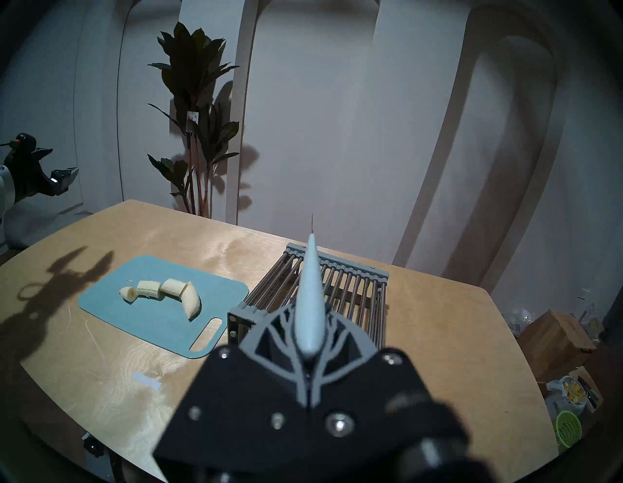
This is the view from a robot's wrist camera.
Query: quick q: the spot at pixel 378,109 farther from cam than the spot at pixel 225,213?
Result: no
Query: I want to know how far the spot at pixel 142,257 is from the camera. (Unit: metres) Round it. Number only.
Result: 0.5
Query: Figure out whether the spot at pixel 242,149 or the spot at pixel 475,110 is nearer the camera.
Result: spot at pixel 475,110
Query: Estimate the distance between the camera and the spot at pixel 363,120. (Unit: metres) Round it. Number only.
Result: 1.4
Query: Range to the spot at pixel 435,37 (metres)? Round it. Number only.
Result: 1.1
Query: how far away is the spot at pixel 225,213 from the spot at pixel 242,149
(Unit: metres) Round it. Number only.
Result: 0.5
